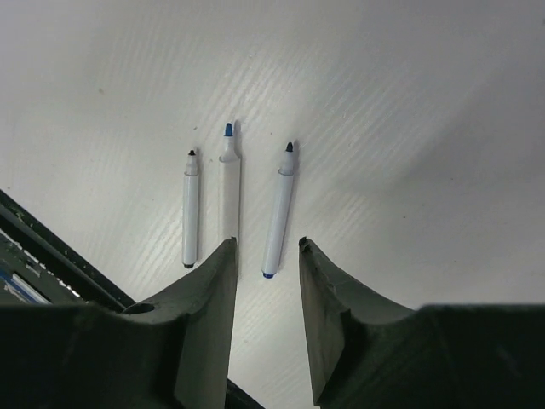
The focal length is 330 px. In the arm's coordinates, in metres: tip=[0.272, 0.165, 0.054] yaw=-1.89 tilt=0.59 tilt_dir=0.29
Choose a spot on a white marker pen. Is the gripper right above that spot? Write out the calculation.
White marker pen: pixel (275, 239)
Going straight down, the gripper lands at: (297, 205)
Gap right in the image: about -0.012 m
Gap up in the image: about -0.023 m
Image right, in the arm's axes = (cos(yaw), sin(yaw)) = (cos(-1.89), sin(-1.89)) = (-0.314, -0.949)
Image up, in the arm's axes = (-sin(yaw), cos(yaw)) = (0.949, -0.314)
Move = gap right * image right + gap up * image up = -0.012 * (-0.314, -0.949) + (-0.023) * (0.949, -0.314) = (-0.018, 0.019) m
Target = tip + move = (0.272, 0.165) + (-0.018, 0.019) = (0.254, 0.184) m
Distance to move = sqrt((-0.018)^2 + 0.019^2) = 0.026 m
Lined up (within 0.02 m)? 0.026 >= 0.02, so no
